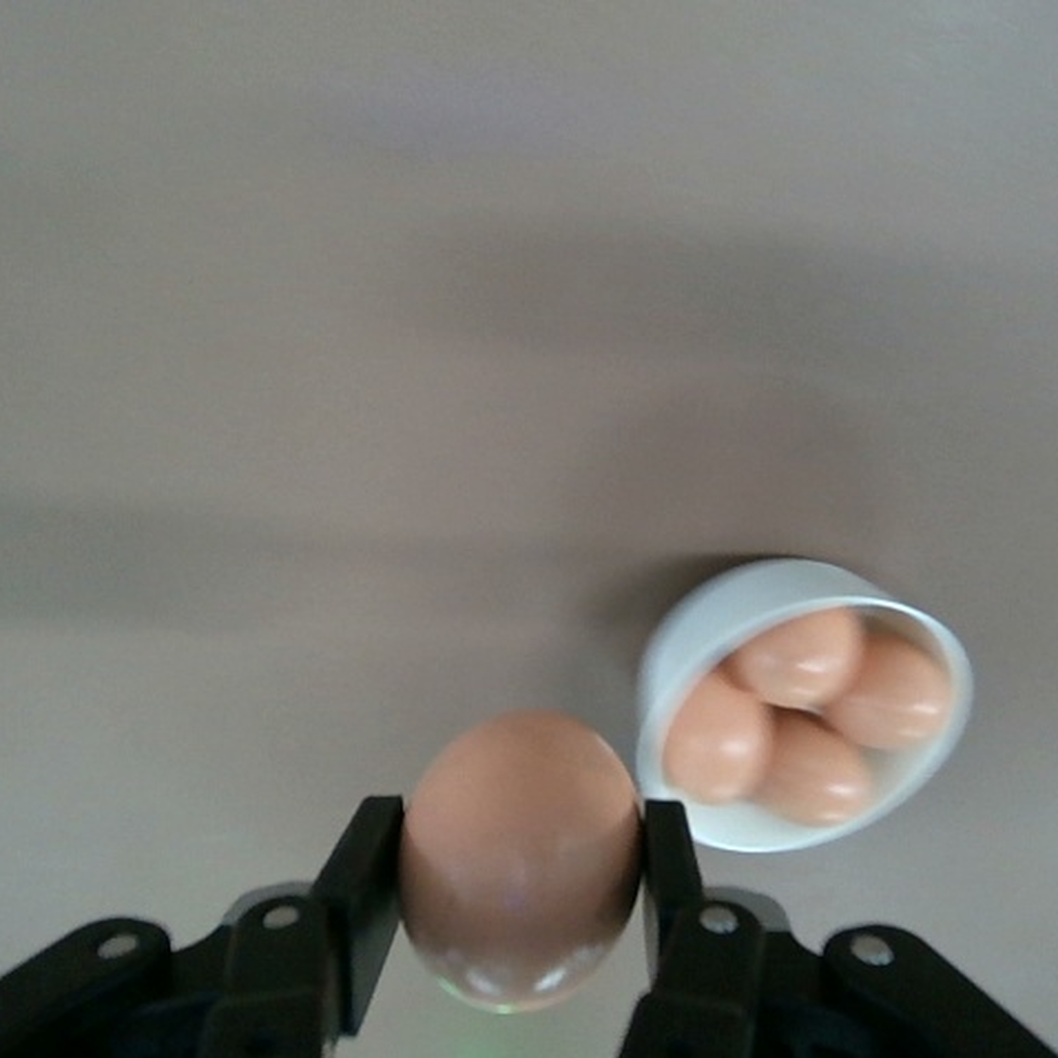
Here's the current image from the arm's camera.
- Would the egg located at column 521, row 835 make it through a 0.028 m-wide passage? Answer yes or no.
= no
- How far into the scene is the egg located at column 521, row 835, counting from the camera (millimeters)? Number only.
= 131
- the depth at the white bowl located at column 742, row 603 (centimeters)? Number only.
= 29.2
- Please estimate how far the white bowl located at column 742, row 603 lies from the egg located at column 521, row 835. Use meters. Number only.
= 0.175
